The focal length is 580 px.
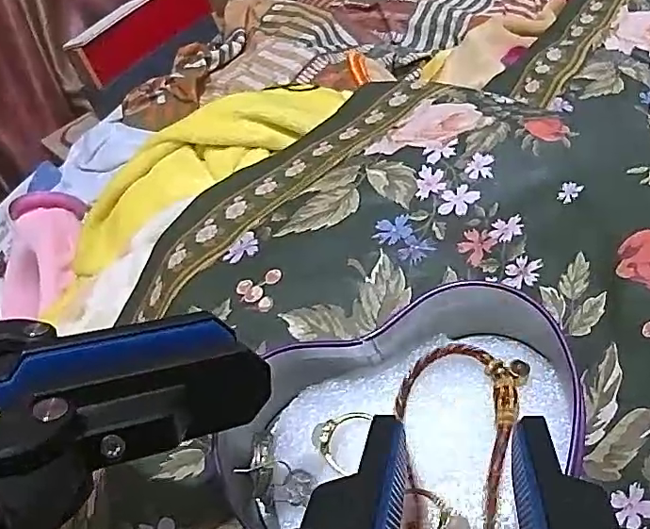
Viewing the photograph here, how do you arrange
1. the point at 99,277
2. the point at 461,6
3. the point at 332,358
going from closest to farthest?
the point at 332,358
the point at 99,277
the point at 461,6

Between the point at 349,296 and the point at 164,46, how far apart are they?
960 mm

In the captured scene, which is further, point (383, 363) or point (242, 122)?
point (242, 122)

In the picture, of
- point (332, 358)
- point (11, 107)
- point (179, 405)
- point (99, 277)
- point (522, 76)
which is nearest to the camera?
point (179, 405)

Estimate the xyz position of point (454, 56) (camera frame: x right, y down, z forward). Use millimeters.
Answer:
(103, -177, 462)

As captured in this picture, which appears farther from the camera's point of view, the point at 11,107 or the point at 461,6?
the point at 11,107

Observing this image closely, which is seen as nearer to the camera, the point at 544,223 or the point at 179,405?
the point at 179,405

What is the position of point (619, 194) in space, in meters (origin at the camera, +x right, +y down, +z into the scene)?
(0.103, -0.026, 0.187)

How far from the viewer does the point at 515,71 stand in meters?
0.40

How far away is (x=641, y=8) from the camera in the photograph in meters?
0.37

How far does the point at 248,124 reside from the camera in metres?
0.40

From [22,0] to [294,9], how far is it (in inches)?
38.38

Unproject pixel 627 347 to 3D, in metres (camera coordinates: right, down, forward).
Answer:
(0.089, 0.024, 0.154)

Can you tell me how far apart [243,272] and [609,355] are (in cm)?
13.9

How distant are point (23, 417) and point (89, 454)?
0.045ft

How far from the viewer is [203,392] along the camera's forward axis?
0.12 meters

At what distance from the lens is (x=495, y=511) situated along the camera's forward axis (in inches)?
4.88

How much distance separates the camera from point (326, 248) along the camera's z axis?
22.3cm

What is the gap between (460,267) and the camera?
20.4 centimetres

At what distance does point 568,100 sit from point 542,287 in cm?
22.5

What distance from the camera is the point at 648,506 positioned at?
0.416 feet

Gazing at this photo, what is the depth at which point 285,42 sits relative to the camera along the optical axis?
0.73 m

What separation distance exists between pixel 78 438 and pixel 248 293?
0.13 m
